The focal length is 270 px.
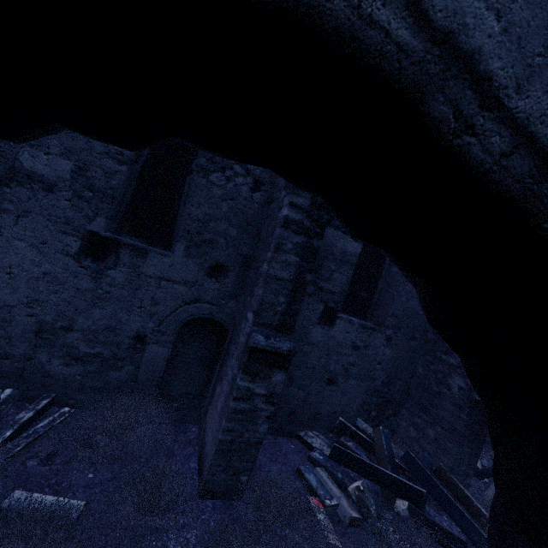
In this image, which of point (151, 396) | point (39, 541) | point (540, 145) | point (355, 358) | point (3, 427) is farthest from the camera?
point (355, 358)

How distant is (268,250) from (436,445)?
16.3ft

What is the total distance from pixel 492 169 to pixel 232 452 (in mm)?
4083

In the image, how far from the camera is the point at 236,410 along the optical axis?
3527mm

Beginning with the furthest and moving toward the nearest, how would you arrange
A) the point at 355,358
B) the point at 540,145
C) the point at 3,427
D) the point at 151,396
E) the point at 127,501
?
the point at 355,358 > the point at 151,396 > the point at 3,427 > the point at 127,501 > the point at 540,145

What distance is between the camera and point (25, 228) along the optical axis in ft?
12.8

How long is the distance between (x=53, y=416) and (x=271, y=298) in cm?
354

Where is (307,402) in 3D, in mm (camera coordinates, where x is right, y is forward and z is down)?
(682, 5527, 2600)

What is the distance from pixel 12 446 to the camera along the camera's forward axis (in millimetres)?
3270

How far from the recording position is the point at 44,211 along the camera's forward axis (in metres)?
3.94

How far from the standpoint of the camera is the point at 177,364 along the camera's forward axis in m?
4.72

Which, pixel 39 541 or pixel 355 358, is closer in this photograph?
pixel 39 541

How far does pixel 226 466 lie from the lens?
11.8 ft

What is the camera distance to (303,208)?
375cm

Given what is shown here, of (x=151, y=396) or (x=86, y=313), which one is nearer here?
(x=86, y=313)

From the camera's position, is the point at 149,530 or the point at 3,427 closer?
the point at 149,530

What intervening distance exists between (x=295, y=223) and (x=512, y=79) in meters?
3.20

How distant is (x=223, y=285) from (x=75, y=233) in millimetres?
2335

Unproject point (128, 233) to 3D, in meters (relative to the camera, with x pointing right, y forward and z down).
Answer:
(-2.44, 4.57, -0.68)

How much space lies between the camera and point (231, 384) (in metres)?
3.76

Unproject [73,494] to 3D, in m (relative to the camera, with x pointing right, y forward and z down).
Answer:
(-2.28, 3.12, 2.51)

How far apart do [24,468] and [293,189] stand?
15.4 ft

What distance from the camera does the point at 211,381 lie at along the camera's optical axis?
4.93 m
